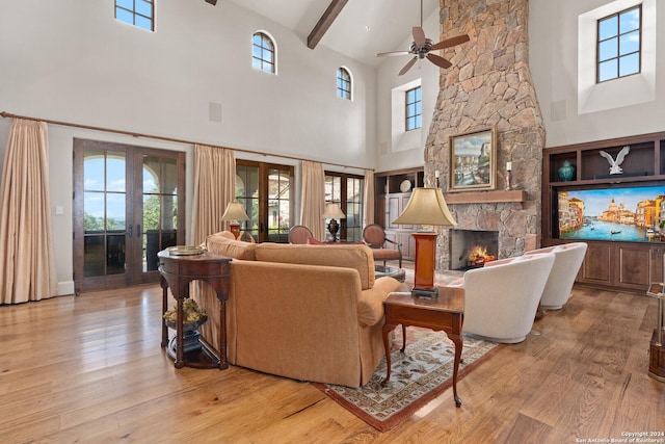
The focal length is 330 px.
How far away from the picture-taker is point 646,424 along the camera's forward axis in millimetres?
1863

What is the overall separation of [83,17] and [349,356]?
6161 millimetres

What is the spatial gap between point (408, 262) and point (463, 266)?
4.27 feet

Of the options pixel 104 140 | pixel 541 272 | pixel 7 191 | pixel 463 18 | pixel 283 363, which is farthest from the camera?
pixel 463 18

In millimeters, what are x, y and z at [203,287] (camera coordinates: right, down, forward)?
(-1238, 627, 3111)

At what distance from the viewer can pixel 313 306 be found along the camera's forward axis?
2232 mm

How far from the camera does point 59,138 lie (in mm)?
4773

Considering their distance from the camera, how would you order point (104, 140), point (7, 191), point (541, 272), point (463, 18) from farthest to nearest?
point (463, 18), point (104, 140), point (7, 191), point (541, 272)

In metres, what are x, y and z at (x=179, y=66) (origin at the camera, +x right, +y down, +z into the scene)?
(-2.74, -2.78, 5.80)

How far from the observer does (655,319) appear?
3824 millimetres

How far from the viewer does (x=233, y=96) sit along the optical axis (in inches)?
255

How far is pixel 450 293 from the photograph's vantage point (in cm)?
244

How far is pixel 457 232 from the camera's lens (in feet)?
24.1

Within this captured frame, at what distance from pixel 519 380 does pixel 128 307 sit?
445 cm

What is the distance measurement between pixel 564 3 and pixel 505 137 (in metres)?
2.43

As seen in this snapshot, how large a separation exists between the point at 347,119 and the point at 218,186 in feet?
13.4

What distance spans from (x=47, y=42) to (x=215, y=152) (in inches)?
106

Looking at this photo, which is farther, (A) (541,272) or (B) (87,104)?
(B) (87,104)

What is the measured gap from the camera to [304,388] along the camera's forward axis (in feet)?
7.47

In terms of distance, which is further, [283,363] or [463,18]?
[463,18]

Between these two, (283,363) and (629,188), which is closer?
(283,363)

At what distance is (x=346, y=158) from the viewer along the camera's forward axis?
8.59 meters

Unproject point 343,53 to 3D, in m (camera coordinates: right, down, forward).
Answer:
(0.28, -4.35, 8.41)
